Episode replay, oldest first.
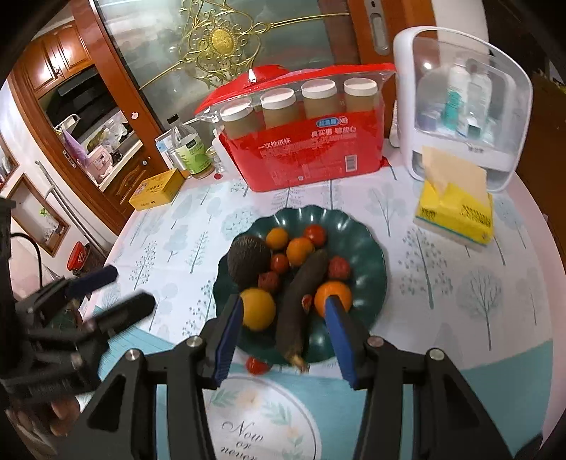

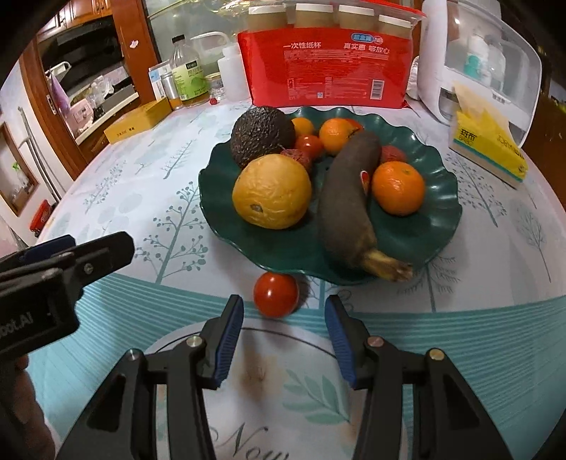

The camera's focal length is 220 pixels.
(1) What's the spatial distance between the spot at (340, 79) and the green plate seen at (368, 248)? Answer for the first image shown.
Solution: Around 0.262 m
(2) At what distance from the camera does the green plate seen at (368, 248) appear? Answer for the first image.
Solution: Around 0.279 m
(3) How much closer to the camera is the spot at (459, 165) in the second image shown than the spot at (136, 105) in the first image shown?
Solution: 0.242 m
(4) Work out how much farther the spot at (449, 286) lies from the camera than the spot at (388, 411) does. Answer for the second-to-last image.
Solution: Around 0.188 m
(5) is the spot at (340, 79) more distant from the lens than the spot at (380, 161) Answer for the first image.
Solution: No
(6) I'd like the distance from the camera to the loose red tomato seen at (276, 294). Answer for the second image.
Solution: Around 0.116 m
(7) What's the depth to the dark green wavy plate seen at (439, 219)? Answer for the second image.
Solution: Around 0.137 m
